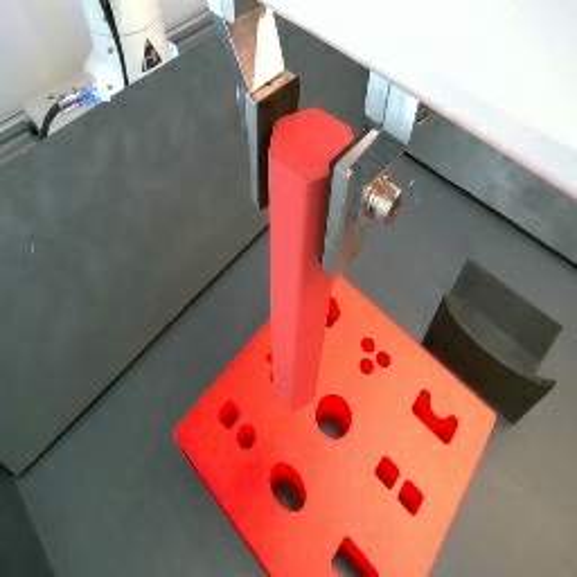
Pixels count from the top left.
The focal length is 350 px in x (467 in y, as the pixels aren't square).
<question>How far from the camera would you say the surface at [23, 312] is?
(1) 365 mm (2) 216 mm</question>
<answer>(1) 365 mm</answer>
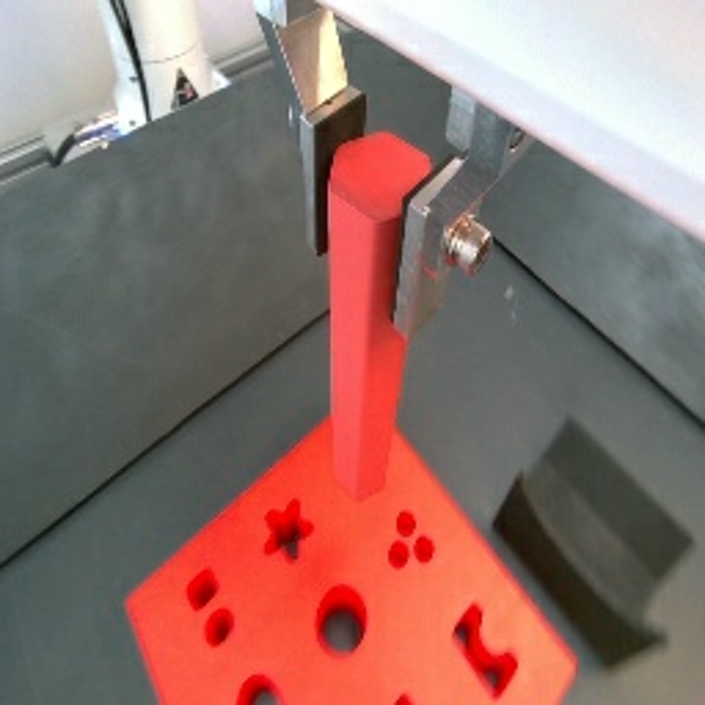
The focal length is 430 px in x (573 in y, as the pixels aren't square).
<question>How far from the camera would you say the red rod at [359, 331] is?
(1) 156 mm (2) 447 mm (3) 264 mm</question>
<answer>(1) 156 mm</answer>
